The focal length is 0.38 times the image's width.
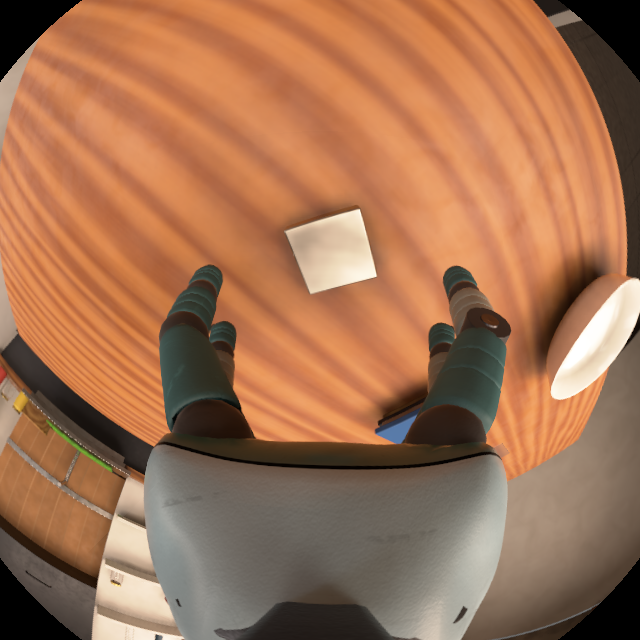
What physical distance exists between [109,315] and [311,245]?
25.0cm

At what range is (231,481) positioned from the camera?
1.13 inches

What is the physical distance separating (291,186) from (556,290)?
267 millimetres

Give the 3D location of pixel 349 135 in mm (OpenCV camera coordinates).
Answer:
(18, -110, 113)

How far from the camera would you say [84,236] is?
0.15 metres

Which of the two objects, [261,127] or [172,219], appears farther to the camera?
[172,219]

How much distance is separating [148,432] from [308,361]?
1.535 feet

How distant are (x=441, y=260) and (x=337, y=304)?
0.09 metres

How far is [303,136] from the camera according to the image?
115mm

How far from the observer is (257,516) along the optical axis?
24 millimetres

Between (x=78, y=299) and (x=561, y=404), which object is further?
(x=561, y=404)

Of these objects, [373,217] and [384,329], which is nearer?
[373,217]

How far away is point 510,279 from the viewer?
16.0 centimetres

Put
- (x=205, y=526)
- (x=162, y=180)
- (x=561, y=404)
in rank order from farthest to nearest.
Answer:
1. (x=561, y=404)
2. (x=162, y=180)
3. (x=205, y=526)

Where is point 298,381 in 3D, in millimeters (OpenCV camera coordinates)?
(-22, 64, 244)

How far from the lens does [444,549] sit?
0.02 metres

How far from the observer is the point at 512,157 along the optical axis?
103mm

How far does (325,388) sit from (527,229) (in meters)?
0.25

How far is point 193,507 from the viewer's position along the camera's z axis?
2.5cm

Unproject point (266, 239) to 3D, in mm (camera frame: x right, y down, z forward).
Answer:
(-37, -55, 156)

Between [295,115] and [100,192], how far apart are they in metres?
0.18

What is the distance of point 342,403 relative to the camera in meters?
0.27

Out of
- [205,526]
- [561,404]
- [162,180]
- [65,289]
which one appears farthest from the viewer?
[561,404]
